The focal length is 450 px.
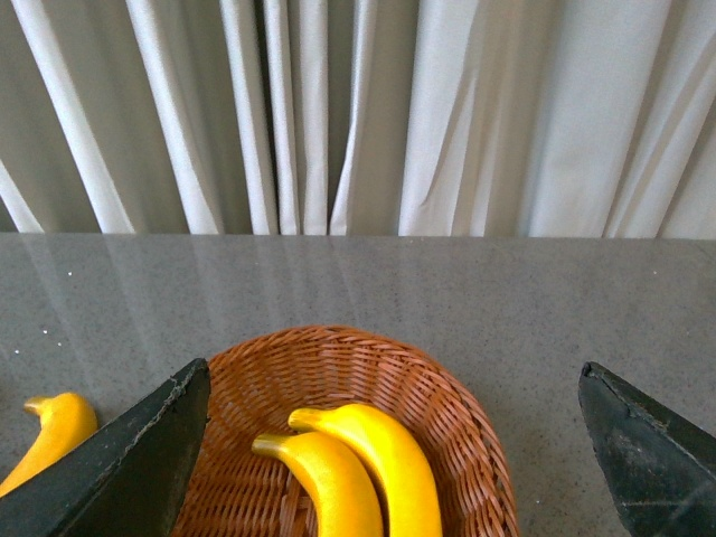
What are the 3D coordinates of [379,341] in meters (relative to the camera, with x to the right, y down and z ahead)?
(0.017, 0.054, 0.353)

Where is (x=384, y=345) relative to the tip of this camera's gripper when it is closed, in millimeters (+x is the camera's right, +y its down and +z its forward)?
(13, 34, 249)

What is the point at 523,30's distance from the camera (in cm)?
48.5

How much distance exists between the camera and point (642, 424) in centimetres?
8.0

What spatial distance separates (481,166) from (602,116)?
14.5cm

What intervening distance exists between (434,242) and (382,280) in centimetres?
12.0

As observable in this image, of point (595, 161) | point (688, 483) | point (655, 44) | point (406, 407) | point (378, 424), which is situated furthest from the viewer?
point (595, 161)

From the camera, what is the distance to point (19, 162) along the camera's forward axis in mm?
607

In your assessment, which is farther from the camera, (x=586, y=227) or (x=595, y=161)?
(x=586, y=227)

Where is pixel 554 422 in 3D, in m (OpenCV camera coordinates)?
(0.161, 0.122, 0.364)

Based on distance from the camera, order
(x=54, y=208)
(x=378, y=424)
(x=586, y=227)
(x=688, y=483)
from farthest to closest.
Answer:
1. (x=54, y=208)
2. (x=586, y=227)
3. (x=378, y=424)
4. (x=688, y=483)

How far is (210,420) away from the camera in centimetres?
32.9

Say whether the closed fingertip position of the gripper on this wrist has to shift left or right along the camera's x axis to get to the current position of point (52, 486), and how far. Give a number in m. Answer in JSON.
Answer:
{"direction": "left", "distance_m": 0.051}

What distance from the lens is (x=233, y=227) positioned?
26.56 inches

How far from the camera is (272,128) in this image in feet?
1.90

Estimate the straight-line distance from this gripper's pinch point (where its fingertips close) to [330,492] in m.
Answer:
0.20

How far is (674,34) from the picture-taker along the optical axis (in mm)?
463

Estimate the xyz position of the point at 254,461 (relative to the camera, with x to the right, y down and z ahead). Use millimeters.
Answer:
(-76, 138, 326)

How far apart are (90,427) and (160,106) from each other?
1.272 feet

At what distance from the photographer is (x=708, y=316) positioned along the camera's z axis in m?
0.47

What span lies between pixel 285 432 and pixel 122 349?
213 mm

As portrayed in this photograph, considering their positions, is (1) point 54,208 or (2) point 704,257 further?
(1) point 54,208

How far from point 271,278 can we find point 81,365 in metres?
0.22

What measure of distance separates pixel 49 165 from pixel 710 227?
92.8 centimetres

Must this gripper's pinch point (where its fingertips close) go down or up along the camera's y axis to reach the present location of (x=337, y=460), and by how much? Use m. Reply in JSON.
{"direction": "down", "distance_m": 0.097}

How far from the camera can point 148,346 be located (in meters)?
0.45

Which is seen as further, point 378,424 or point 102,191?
point 102,191
